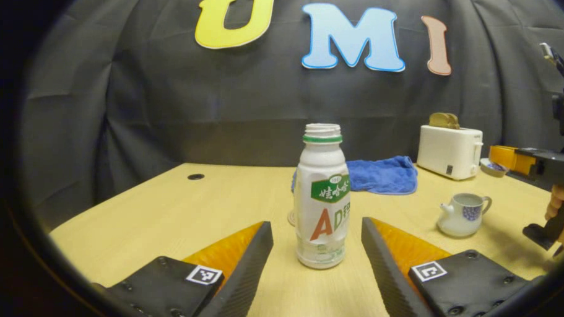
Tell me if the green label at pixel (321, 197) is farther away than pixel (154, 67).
no
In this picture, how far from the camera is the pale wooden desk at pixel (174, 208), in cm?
42.4
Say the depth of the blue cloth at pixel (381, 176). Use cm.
50.8
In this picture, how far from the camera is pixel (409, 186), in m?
0.440
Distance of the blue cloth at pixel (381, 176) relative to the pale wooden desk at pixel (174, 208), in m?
0.560
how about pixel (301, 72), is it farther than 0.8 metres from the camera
no
